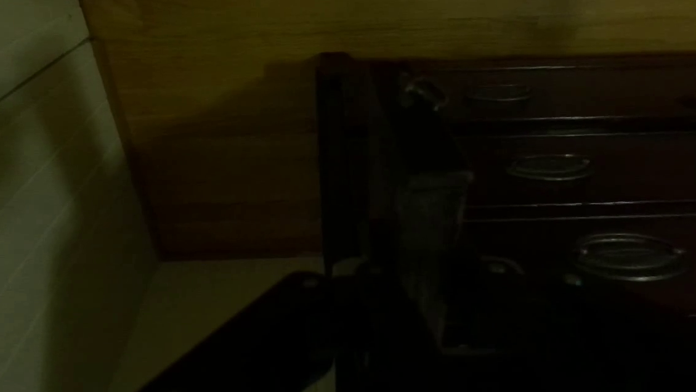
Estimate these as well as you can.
Query: how far is it the spot at pixel (x=267, y=160) to the pale wall at (x=15, y=214)
Result: 49.3cm.
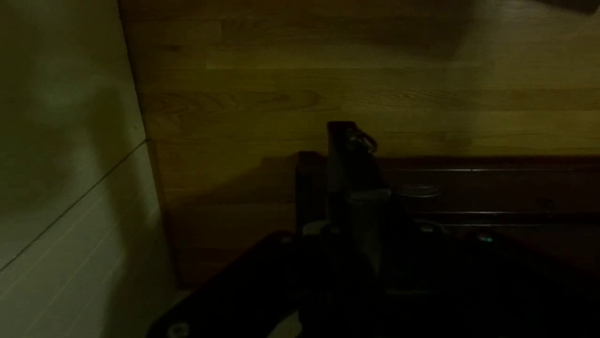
Query: how far is it the spot at pixel (x=310, y=135) to the spot at pixel (x=97, y=31)
Result: 54.7cm.
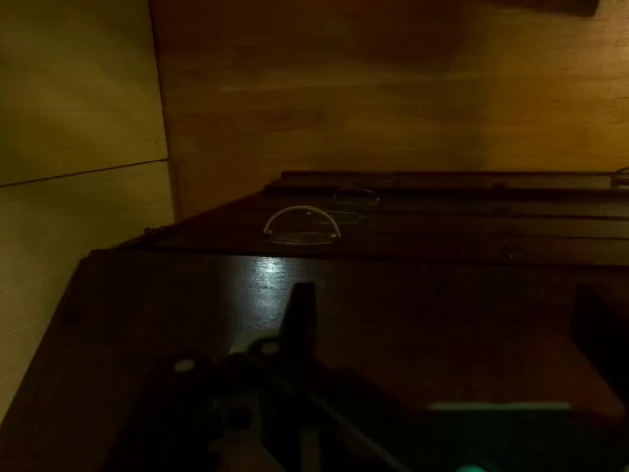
Query: how far is it the looped handle at (x=299, y=212) to the spot at pixel (x=54, y=172)
Result: 62.9cm.
